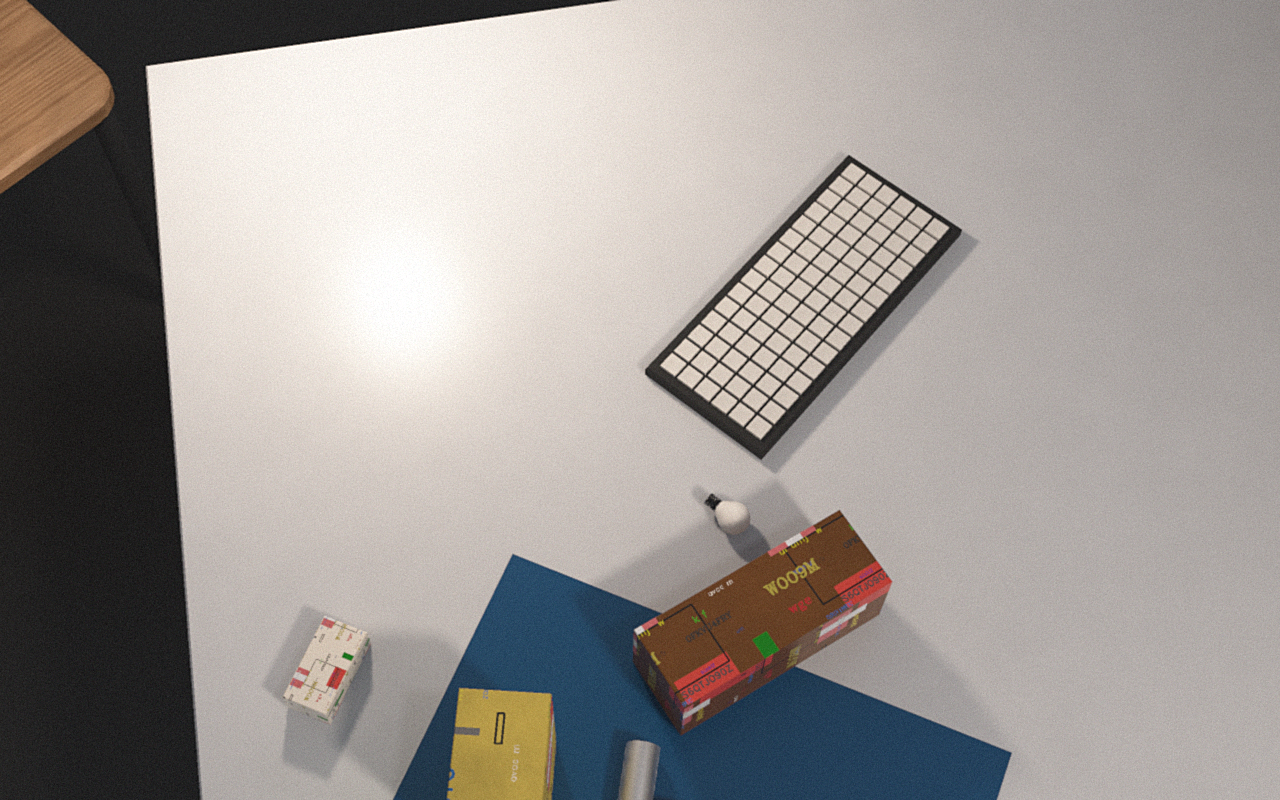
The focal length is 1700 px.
How much distance separates the camera from the keyboard at x=803, y=306? In m, please. Reply in plain English.

Looking through the camera, the keyboard at x=803, y=306 is about 1.51 m away.

How far is the box at x=327, y=670 from me, looking through this camera? In m, please. Reply in plain English.

Relative to the camera, the box at x=327, y=670 sits at a depth of 1.34 m.

Tell me the depth offset from the bulb at x=729, y=514 to pixel x=124, y=218. In m, please. Reply in plain English.

The distance from the camera to pixel x=124, y=218 minus the distance to the bulb at x=729, y=514 comes out to 0.95 m.

how far away is pixel x=825, y=235 from the camera in this shot
In m, please. Reply in plain English.

Measured from the camera, pixel x=825, y=235 is 1.55 m away.

Estimate the real-world distance between the keyboard at x=803, y=306 and pixel x=892, y=289. In m, please. Reply in plain English.

The vector from the keyboard at x=803, y=306 to pixel x=892, y=289 has a length of 0.08 m.

Depth reading at pixel x=807, y=287? In m, please. Reply in plain English.

Pixel x=807, y=287 is at a depth of 1.52 m.

